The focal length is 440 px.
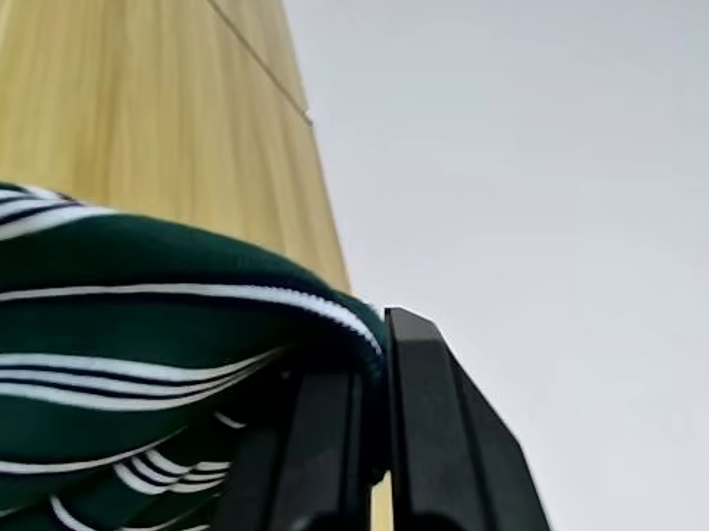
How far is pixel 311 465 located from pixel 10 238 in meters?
0.068

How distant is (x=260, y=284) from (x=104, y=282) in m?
0.028

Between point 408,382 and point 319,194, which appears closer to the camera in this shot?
point 408,382

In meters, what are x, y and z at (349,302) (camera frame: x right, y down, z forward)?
(-0.001, 0.007, 0.077)

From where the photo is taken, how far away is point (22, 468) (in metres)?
0.089

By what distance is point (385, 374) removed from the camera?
7.3 cm

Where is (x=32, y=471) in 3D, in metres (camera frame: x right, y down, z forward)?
(-0.062, 0.040, 0.090)

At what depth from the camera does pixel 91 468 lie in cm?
9.1

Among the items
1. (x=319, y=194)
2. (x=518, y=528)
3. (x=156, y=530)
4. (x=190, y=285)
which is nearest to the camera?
(x=518, y=528)

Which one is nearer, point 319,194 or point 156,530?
point 156,530

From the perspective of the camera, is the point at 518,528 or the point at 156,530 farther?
the point at 156,530

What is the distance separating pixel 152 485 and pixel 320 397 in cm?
5.5

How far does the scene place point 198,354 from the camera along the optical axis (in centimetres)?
8.1

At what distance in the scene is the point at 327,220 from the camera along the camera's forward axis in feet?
2.811

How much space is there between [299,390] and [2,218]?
0.063 m

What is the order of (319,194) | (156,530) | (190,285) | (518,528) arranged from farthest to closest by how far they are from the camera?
(319,194) > (156,530) > (190,285) > (518,528)

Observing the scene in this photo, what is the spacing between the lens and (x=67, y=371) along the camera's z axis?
0.086 metres

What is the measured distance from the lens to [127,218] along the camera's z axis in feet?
0.259

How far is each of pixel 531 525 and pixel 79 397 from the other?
3.18 inches

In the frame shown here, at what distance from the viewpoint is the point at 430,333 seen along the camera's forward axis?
77 mm

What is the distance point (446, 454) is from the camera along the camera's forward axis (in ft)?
0.193

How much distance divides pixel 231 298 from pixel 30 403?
46 millimetres

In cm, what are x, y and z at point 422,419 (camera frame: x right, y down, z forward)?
(1.0, 2.2, 6.2)
